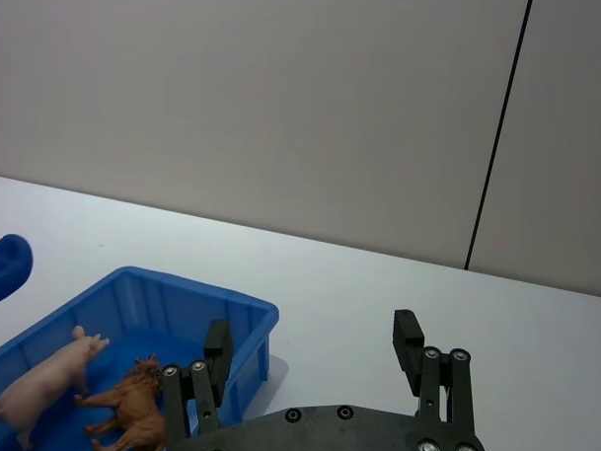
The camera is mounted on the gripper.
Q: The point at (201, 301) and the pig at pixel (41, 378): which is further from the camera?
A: The point at (201, 301)
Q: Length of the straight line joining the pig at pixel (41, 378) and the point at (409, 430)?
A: 11.5 inches
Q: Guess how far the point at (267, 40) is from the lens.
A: 19.1 inches
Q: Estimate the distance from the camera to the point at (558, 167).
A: 16.8 inches
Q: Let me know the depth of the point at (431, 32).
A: 16.5 inches
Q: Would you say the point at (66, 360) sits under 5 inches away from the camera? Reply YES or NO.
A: NO
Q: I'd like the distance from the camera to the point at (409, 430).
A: 4.2 inches
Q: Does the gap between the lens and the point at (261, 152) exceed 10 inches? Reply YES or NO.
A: YES
